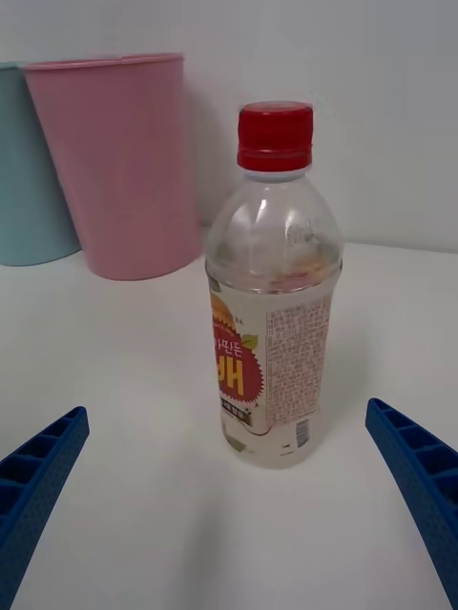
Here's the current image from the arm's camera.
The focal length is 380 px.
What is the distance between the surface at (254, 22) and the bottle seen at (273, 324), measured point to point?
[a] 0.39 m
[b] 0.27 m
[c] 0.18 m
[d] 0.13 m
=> a
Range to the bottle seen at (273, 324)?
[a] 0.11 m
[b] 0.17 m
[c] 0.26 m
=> b
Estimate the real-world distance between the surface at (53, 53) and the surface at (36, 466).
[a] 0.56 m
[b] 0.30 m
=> a
